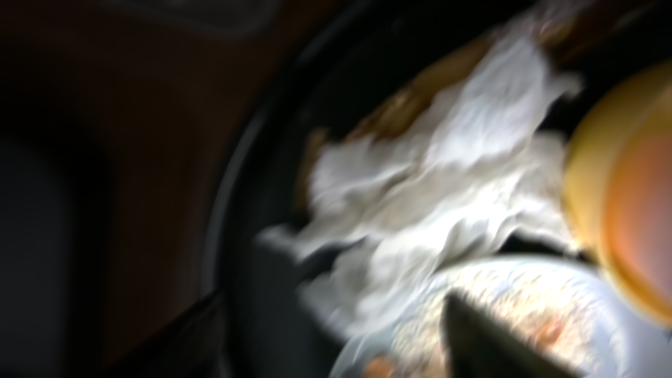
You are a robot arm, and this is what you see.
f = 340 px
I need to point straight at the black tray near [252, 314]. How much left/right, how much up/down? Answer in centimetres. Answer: left 4.7, down 7.6
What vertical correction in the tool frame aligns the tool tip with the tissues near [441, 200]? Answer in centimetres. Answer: up 1.0
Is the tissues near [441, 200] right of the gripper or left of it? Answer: right
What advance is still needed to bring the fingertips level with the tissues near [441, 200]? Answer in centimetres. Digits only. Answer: 4.8
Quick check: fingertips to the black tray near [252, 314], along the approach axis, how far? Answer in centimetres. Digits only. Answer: 7.2
